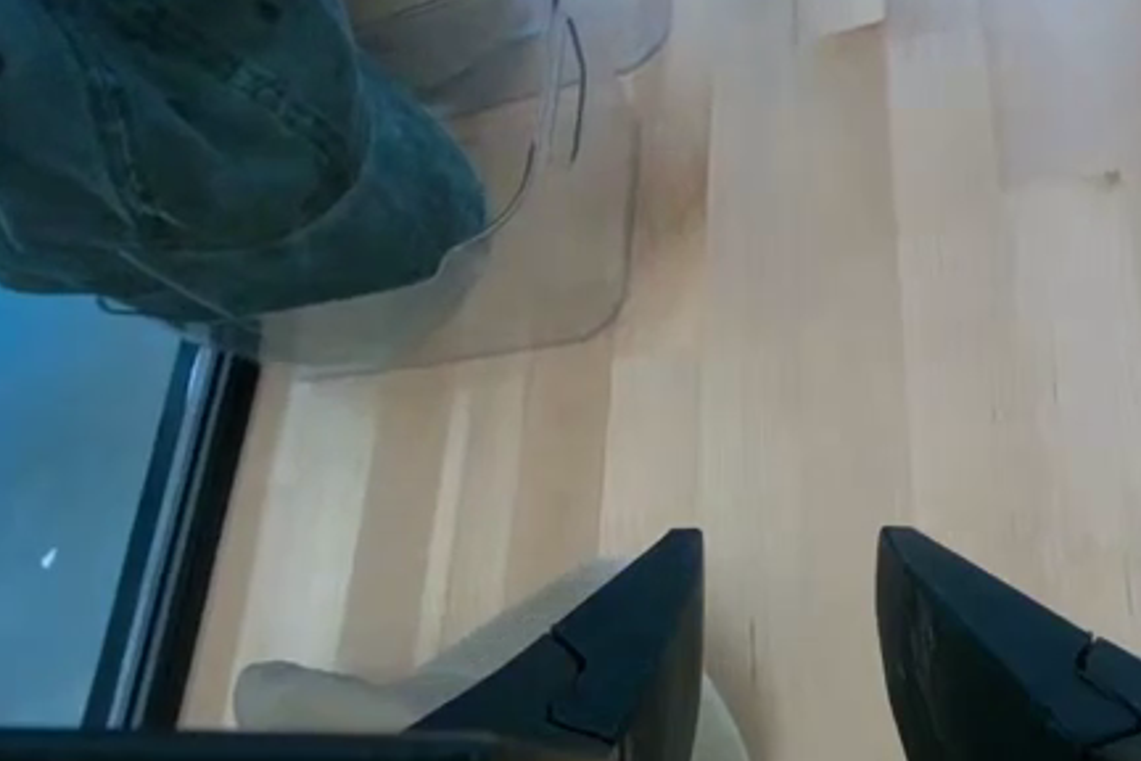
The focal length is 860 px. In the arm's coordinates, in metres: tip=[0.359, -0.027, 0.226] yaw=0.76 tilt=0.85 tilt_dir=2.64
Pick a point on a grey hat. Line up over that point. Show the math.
Grey hat: at (202, 173)
Where the gripper would land: (947, 739)
Error right in the picture ≈ -0.265 m
Error up in the picture ≈ 0.223 m
Picture right, in the arm's axes = (cos(yaw), sin(yaw)) = (cos(0.76), sin(0.76)) = (0.725, 0.689)
Picture up, in the arm's axes = (-sin(yaw), cos(yaw)) = (-0.689, 0.725)
Move = error right · picture right + error up · picture up = -0.265 · (0.725, 0.689) + 0.223 · (-0.689, 0.725) = (-0.346, -0.021) m
New position = tip + move = (0.359, -0.027) + (-0.346, -0.021) = (0.013, -0.048) m
Length of the move = √((-0.346)² + (-0.021)²) = 0.347 m
Lined up before the move (within 0.02 m)? 0.347 ≥ 0.02, so no
